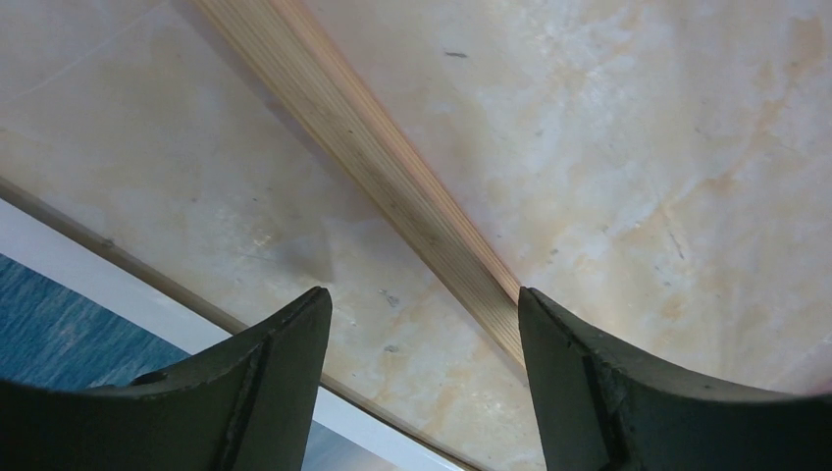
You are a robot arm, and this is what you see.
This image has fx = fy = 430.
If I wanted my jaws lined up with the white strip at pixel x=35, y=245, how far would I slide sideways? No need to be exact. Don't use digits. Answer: Twelve centimetres left.
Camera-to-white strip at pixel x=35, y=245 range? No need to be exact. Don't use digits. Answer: Thirteen centimetres.
